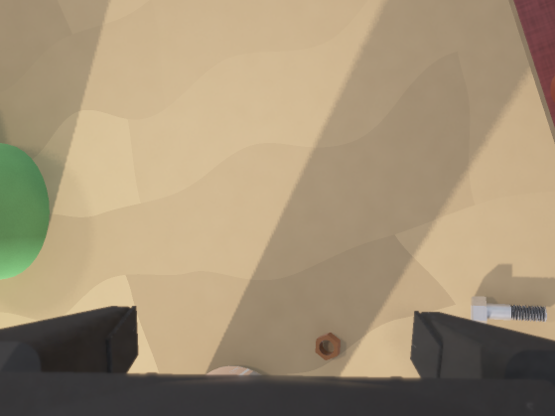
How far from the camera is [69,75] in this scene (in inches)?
9.97

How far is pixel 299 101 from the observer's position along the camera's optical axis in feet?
0.667

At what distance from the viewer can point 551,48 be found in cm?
82.1

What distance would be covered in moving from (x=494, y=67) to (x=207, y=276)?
0.152 m

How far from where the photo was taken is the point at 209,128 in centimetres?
22.0

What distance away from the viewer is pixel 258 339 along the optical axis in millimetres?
209

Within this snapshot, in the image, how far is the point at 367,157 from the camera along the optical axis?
0.628 feet

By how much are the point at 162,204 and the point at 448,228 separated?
0.444ft

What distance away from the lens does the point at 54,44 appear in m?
0.258

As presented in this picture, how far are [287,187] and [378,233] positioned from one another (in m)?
0.045

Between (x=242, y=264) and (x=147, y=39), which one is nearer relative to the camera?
(x=242, y=264)

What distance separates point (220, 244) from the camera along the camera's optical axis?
217 mm

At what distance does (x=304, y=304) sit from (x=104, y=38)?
173mm

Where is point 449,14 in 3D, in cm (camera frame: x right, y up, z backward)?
(6.8, 7.6, -18.1)

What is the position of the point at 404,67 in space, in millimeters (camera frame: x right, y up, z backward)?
(52, 57, -187)

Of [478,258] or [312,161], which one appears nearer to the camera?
[478,258]

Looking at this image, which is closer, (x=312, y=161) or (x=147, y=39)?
(x=312, y=161)
